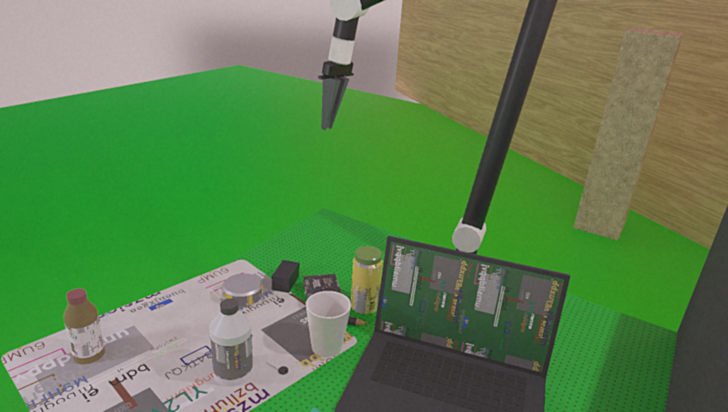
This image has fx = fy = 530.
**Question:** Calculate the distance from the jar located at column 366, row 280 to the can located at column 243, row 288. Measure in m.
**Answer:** 0.264 meters

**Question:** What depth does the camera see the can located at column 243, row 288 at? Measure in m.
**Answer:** 1.115 meters

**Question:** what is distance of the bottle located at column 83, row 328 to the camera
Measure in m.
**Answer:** 0.910 meters

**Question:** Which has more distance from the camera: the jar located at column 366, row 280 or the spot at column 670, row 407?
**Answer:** the jar located at column 366, row 280

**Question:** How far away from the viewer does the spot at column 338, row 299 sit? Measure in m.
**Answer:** 1.009 meters

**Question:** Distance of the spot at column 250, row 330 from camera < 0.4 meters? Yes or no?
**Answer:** no

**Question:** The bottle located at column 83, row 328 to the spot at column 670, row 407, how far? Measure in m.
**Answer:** 0.997 meters

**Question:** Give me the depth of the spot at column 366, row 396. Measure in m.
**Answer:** 0.895 meters

